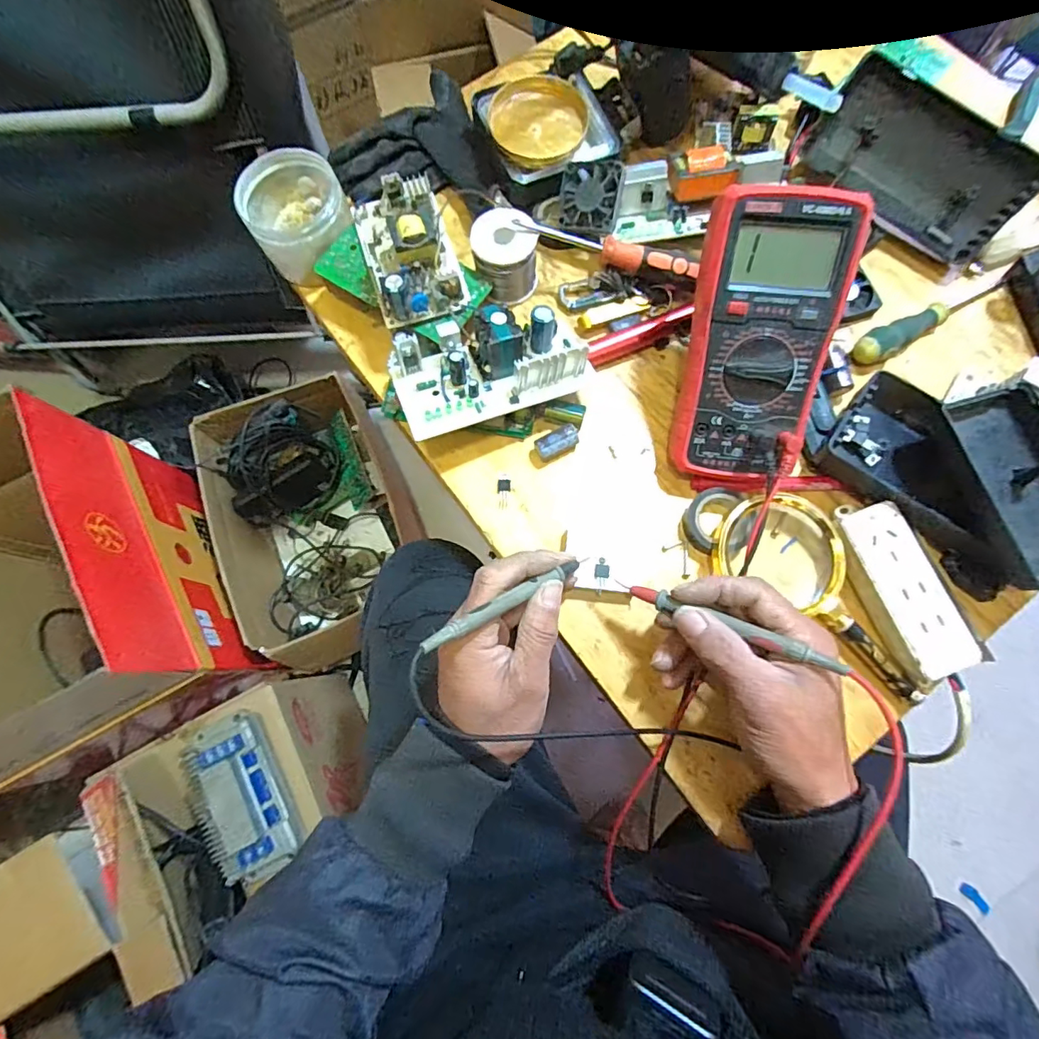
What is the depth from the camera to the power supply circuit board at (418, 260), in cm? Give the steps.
Edges: (385, 175), (430, 321)
True span across the view ≈ 12.0 cm
Span in the image = sqrt((430 - 385)^2 + (321 - 175)^2) = 153 px
Focal length ≈ 520 px
Depth = focal length * true span / span in the image = 520 * 12.0 / 153 = 40.8 cm
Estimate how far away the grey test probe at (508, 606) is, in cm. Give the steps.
Edges: (419, 649), (578, 564)
True span across the view ≈ 11.0 cm
Span in the image = sqrt((578 - 419)^2 + (649 - 564)^2) = 180 px
Depth = focal length * true span / span in the image = 520 * 11.0 / 180 = 31.8 cm
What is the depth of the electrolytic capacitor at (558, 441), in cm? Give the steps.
Edges: (533, 455), (578, 432)
True span across the view ≈ 4.0 cm
Span in the image = sqrt((578 - 533)^2 + (455 - 432)^2) = 51 px
Depth = focal length * true span / span in the image = 520 * 4.0 / 51 = 40.8 cm
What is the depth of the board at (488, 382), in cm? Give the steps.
Edges: (397, 400), (584, 342)
True span across the view ≈ 14.6 cm
Span in the image = sqrt((584 - 397)^2 + (400 - 342)^2) = 196 px
Depth = focal length * true span / span in the image = 520 * 14.6 / 196 = 38.7 cm
